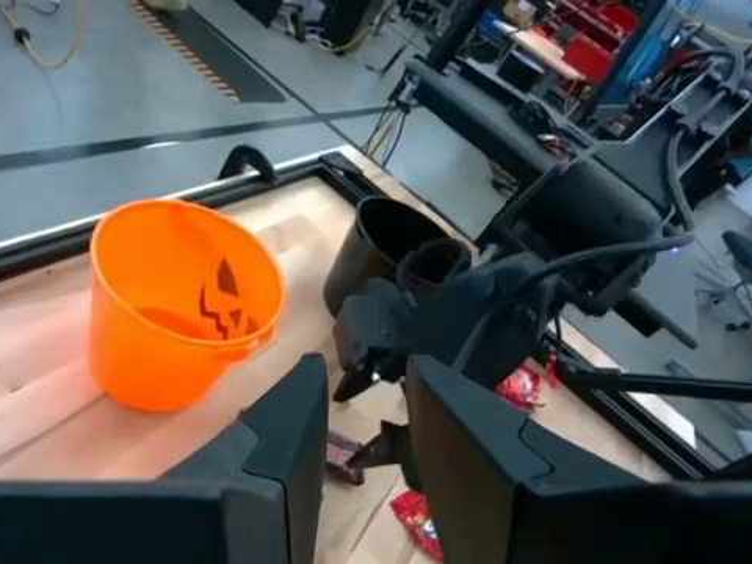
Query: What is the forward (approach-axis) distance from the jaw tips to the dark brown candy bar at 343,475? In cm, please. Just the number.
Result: 26.4
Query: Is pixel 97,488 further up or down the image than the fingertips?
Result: down
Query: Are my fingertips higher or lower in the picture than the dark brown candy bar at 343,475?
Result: higher
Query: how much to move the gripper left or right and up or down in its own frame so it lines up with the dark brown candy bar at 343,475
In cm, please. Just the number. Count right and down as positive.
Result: 0.7, 25.0
